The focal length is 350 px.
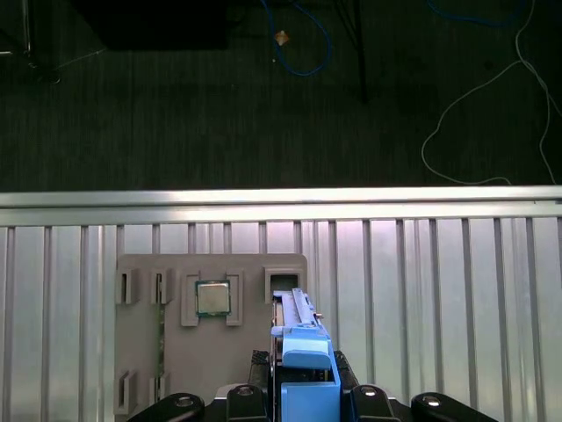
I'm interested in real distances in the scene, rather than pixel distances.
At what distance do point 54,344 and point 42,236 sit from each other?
117mm

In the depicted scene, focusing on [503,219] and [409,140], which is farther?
[409,140]

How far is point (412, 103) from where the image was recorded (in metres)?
1.277

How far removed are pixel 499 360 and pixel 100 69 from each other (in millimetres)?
1389

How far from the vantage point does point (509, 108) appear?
1.300 meters

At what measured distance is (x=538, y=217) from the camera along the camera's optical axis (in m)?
0.413

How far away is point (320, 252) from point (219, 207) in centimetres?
12.5

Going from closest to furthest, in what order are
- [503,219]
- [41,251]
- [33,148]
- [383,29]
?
1. [41,251]
2. [503,219]
3. [33,148]
4. [383,29]

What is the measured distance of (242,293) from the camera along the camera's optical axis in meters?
0.376

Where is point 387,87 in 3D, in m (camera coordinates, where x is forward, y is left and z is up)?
(1.275, -0.393, 0.471)

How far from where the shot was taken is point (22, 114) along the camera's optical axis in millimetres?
1194

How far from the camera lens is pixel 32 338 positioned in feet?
1.218

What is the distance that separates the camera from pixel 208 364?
37.2cm

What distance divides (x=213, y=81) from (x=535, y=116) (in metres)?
1.212

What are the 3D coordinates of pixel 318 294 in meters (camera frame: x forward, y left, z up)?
(0.391, -0.042, -0.089)

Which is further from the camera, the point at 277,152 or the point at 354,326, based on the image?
the point at 277,152

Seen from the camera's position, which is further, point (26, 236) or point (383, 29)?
point (383, 29)

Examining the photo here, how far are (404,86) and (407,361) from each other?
1.140 meters

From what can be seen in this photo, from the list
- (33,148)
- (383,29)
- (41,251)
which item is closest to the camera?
(41,251)

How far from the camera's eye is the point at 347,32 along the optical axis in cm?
128.0

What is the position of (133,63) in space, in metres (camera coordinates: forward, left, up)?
(1.224, 0.524, 0.538)

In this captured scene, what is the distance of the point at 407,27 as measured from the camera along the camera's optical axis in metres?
1.298

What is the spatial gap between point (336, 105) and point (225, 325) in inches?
41.57
